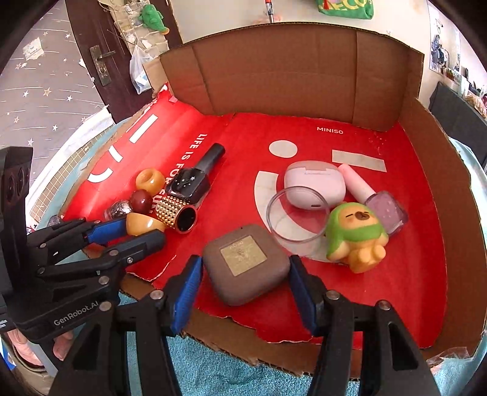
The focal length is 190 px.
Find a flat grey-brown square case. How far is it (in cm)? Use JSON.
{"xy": [247, 263], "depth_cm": 10.7}
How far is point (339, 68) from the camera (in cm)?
14.9
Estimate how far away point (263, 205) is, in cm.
15.7
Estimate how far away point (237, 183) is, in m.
0.177
